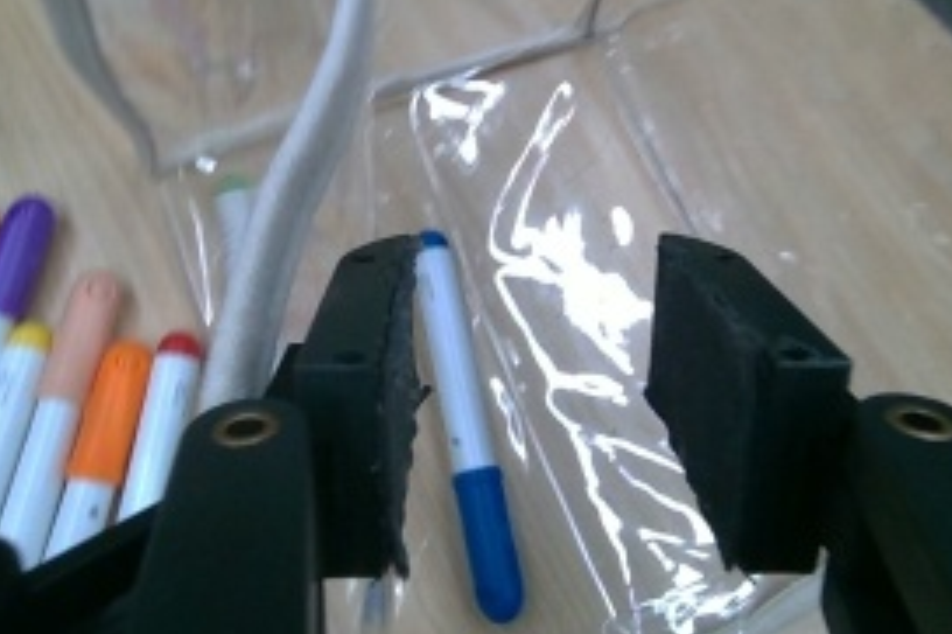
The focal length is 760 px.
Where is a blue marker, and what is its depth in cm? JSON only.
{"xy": [442, 317], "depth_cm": 27.2}
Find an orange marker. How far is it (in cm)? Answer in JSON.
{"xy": [120, 390], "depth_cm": 25.0}
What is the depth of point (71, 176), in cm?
29.6
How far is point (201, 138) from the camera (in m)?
0.302
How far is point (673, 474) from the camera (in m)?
0.272
